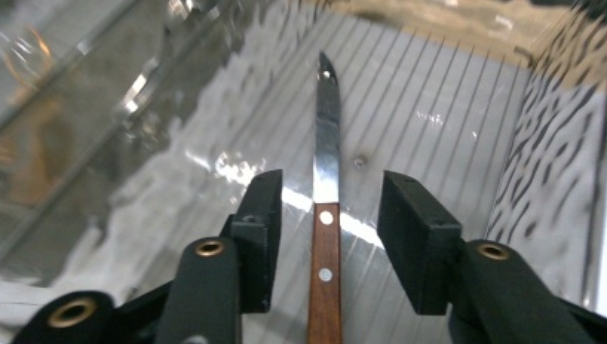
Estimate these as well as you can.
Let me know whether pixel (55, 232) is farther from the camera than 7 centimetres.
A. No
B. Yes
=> B
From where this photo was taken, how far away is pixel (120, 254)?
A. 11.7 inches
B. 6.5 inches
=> B
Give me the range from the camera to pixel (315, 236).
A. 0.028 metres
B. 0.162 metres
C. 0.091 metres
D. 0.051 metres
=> B
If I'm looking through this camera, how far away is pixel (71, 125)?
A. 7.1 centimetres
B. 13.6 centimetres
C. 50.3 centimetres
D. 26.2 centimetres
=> B
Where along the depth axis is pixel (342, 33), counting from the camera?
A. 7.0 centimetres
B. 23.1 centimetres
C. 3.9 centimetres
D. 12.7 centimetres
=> B
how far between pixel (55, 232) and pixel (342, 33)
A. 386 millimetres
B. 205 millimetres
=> B
